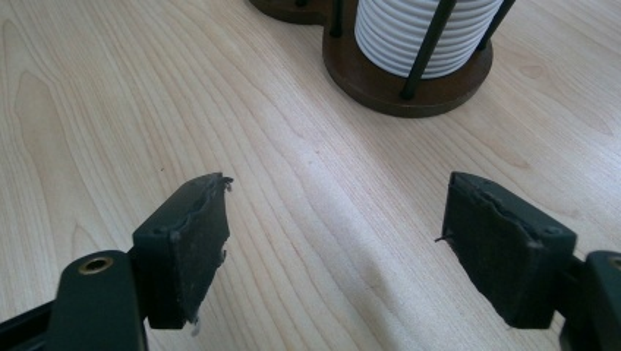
How far into the scene is pixel (107,310), counting from the camera (cm)? Format: JSON Answer: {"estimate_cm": 5.3}
Pixel (293,247) and pixel (287,18): which of them is farther from the lens? Format: JSON Answer: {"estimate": "pixel (287,18)"}
Give me the range from the camera to pixel (429,152). (in cm) Format: JSON Answer: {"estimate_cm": 18.1}
I'd like the distance from the camera to pixel (286,85). (in cm) Format: JSON Answer: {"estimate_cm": 20.3}
